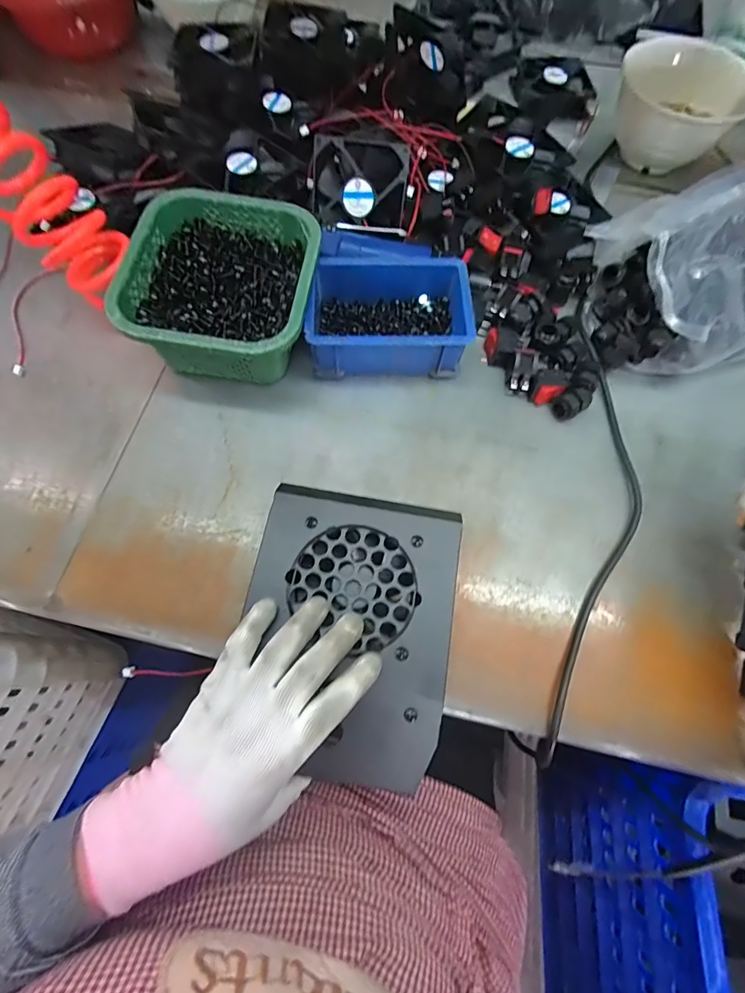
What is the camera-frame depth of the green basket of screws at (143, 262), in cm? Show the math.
Edge pixels: (108, 287), (301, 329)
Real span across the view ≈ 18.0 cm
Span in pixels = √((301 - 108)² + (329 - 287)²) = 198 px
Focal length ≈ 440 px
Distance = focal length · real span / span in pixels = 440 · 18.0 / 198 = 40.0 cm
